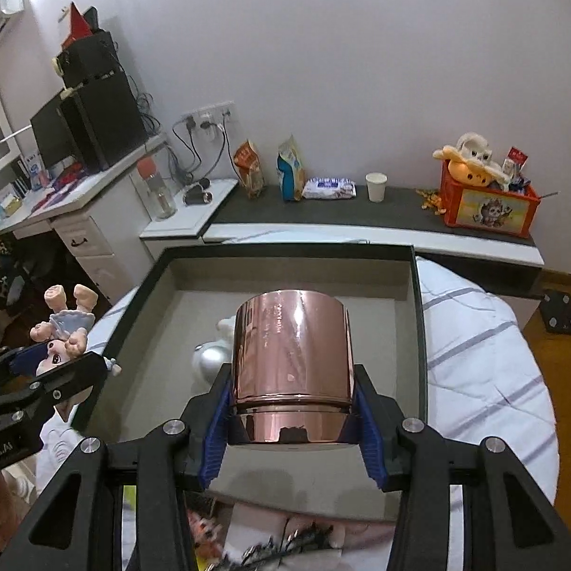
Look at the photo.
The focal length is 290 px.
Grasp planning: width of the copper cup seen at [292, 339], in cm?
I'd estimate 4.2 centimeters.
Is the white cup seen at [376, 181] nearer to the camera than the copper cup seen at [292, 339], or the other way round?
It looks like the copper cup is nearer.
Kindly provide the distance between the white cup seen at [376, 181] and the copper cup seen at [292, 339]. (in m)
0.968 meters or so.
